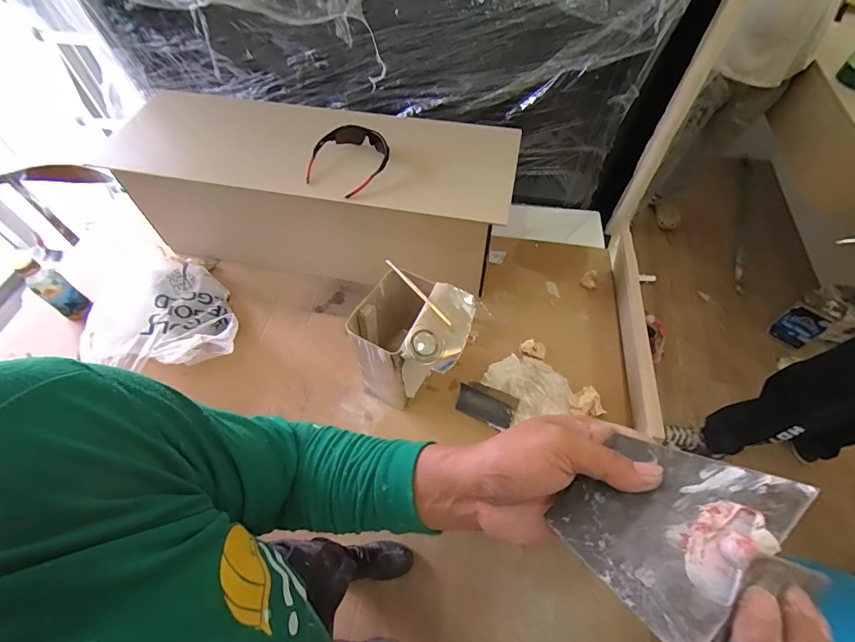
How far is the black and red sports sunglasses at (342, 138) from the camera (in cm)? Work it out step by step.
Endpoints: (315, 145), (382, 171)
Actual span ≈ 14.8 cm
Span in the image = √((382 - 315)² + (171 - 145)²) = 72 px
Focal length ≈ 420 px
Distance = focal length · actual span / span in the image = 420 · 14.8 / 72 = 86.3 cm
